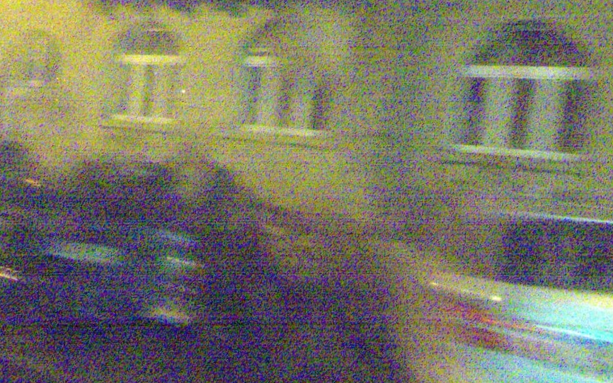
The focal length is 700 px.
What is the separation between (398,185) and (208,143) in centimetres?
367

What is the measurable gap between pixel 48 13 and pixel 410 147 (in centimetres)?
953

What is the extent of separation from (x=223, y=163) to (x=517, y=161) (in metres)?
5.12

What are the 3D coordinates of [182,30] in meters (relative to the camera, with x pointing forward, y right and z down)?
(13.02, -2.31, -2.90)

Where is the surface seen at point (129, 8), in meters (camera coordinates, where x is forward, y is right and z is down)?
(13.77, -3.48, -3.46)

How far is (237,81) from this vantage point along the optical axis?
12371 millimetres

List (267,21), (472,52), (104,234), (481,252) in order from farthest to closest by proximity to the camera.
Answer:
(267,21) > (472,52) > (104,234) > (481,252)

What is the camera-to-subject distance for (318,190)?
11185 millimetres

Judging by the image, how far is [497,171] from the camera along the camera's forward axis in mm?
9076

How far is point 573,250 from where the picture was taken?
349 cm

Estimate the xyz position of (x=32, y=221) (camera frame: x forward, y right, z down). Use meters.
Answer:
(5.12, -1.99, 0.21)

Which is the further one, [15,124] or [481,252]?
[15,124]

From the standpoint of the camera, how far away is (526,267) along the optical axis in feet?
11.6

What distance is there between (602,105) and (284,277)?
4.77 metres

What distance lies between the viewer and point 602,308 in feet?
11.3

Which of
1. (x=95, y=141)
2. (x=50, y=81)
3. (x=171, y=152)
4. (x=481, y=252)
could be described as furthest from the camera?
(x=50, y=81)

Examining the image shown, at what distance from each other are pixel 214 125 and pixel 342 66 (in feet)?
9.00

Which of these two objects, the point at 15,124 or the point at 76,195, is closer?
the point at 76,195

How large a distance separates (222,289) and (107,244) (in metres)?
1.34

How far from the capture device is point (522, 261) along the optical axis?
3.53 meters

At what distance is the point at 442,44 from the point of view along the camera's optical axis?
10581mm

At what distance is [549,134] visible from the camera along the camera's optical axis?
32.6 ft

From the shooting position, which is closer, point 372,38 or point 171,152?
point 372,38
